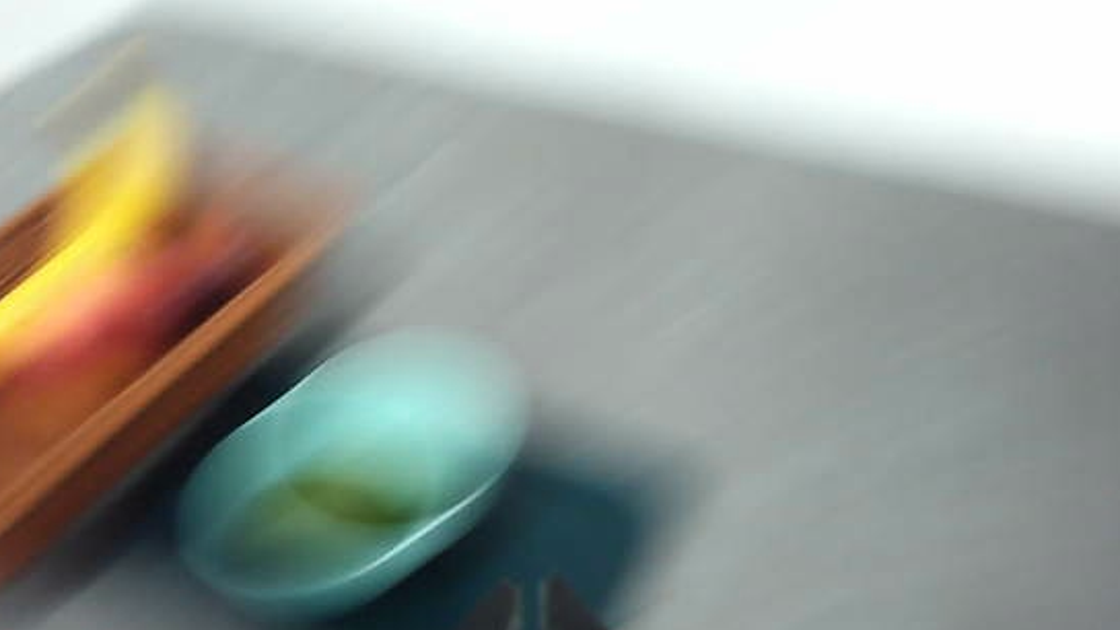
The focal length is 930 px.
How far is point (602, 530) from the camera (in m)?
0.467
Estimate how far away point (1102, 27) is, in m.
0.586
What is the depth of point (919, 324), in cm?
56.8
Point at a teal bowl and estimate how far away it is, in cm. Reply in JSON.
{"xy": [381, 458], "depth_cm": 48.1}
